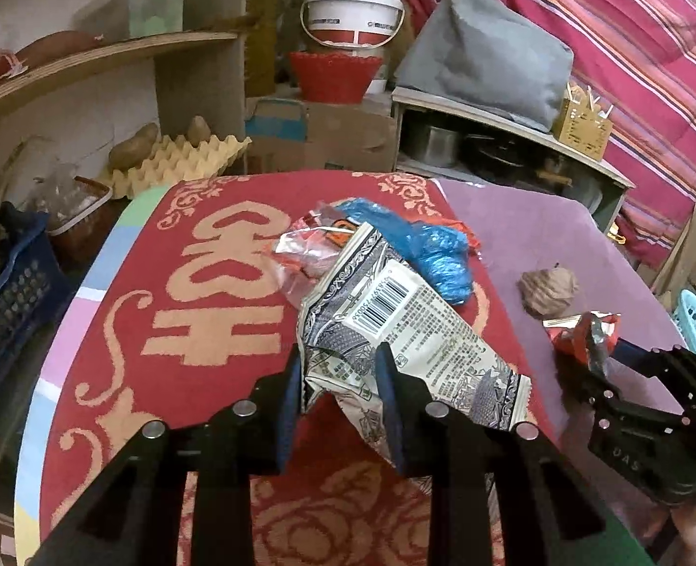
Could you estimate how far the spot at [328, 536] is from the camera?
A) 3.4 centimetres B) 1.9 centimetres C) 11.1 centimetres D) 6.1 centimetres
C
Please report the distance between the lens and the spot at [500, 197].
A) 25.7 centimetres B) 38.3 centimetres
B
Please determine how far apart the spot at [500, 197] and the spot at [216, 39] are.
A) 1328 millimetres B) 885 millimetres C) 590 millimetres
C
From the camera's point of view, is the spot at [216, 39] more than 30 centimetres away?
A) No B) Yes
B
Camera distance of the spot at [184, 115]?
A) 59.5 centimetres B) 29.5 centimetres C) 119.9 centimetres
A
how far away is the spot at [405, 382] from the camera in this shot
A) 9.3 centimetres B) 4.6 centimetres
A
